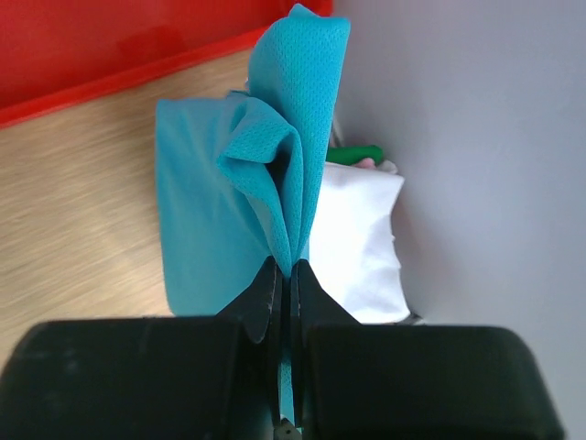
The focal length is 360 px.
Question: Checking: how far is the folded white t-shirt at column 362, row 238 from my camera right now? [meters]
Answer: 0.416 m

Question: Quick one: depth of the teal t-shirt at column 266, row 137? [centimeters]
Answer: 12.3 cm

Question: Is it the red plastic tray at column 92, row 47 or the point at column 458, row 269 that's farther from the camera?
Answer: the point at column 458, row 269

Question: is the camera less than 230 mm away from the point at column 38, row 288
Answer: no

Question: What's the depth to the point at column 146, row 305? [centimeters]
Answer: 41.8 cm

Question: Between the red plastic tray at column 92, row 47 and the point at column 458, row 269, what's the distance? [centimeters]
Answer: 47.4 cm

